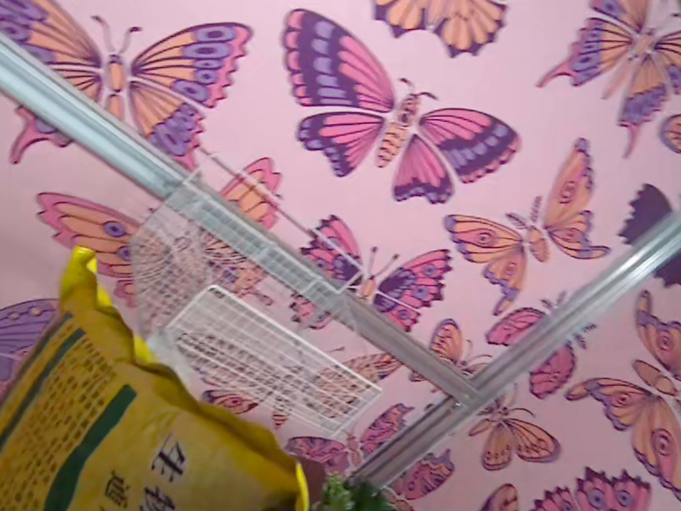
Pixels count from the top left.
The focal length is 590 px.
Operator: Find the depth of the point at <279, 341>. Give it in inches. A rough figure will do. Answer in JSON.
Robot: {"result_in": 32}
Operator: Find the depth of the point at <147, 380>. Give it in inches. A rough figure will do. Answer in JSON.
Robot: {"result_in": 5}
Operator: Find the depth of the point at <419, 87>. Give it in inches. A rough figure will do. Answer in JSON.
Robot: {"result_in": 26}
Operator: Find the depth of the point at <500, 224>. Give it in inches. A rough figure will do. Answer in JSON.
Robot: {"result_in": 33}
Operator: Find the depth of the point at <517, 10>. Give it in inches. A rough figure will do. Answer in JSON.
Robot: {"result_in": 25}
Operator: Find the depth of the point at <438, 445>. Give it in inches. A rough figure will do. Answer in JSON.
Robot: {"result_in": 42}
